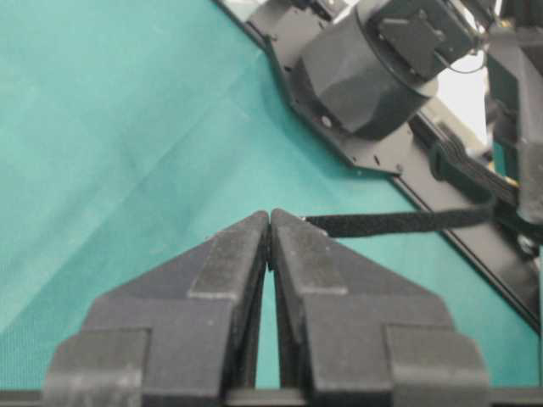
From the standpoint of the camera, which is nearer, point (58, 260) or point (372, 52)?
point (58, 260)

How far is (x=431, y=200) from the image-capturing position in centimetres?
61.4

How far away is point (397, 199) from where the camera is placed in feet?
1.867

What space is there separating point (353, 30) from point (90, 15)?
233 millimetres

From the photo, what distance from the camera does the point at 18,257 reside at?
0.291 m

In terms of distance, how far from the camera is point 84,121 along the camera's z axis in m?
0.359

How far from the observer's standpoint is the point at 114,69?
39.8 cm

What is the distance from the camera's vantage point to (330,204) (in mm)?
490

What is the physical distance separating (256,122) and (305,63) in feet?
0.352

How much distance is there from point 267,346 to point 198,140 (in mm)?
162

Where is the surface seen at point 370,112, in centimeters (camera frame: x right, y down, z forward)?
(10.5, -9.5, 52.2)

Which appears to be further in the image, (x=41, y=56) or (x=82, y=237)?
(x=41, y=56)

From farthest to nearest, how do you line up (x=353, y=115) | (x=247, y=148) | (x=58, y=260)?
1. (x=353, y=115)
2. (x=247, y=148)
3. (x=58, y=260)

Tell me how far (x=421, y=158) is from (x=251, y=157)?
0.286 metres

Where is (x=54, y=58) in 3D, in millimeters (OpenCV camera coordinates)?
(-139, -103, 369)

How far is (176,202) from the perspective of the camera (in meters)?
0.376

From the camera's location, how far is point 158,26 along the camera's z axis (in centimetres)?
45.1
